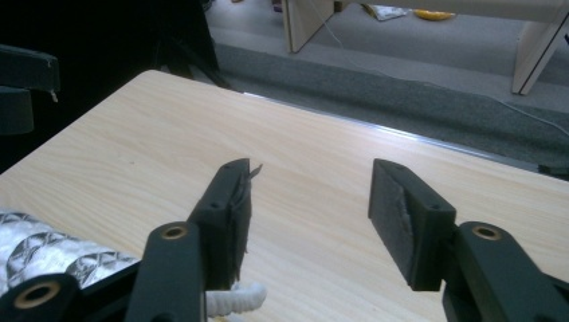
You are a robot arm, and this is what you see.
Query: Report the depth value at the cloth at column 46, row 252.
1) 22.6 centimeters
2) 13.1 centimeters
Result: 2
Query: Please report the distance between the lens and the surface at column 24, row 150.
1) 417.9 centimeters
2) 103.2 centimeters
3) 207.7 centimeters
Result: 2
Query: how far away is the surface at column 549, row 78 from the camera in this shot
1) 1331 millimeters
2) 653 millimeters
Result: 1
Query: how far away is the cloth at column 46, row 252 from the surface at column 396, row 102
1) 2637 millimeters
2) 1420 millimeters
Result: 2
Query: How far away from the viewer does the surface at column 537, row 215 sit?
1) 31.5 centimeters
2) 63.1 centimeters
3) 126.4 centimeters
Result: 1
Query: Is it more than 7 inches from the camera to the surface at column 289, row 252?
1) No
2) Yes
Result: 2
